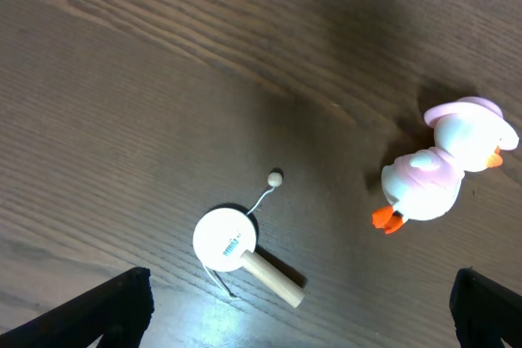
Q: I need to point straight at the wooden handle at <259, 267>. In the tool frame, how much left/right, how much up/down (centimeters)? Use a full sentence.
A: The in-plane displacement from the gripper axis to the wooden handle at <259, 267> amounts to 2.9 cm left and 10.3 cm down.
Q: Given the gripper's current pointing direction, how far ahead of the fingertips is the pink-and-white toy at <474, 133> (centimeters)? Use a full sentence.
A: Only counting the approach direction, the pink-and-white toy at <474, 133> is forward of the fingertip plane by 14.1 cm.
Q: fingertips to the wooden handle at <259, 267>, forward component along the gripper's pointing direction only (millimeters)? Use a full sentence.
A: The approach-axis offset between the TCP and the wooden handle at <259, 267> is 120 mm.
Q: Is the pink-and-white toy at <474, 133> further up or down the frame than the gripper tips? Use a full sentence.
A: In the frame, the pink-and-white toy at <474, 133> appears further up.
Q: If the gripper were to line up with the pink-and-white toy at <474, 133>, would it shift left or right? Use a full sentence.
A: To reach the pink-and-white toy at <474, 133>, the hand has to go right.
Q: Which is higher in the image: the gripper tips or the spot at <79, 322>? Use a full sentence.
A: In the image, the gripper tips appear higher than the spot at <79, 322>.
